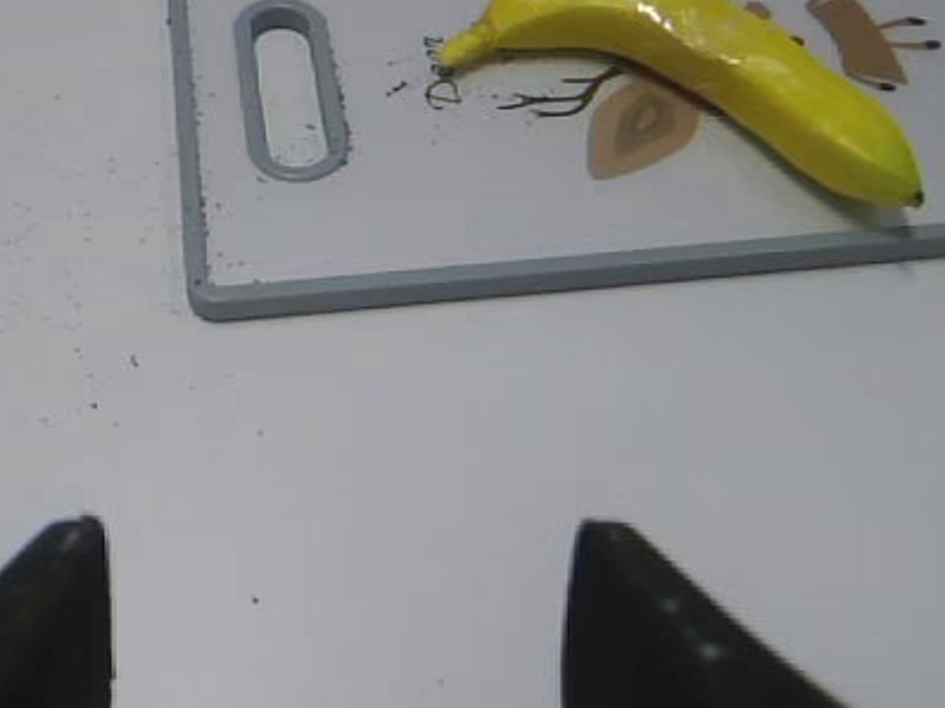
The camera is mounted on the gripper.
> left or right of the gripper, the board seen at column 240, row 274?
left
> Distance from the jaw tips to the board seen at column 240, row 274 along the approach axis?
11.6 inches
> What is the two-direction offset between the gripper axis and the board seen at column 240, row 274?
1.2 inches to the left, 2.6 inches down
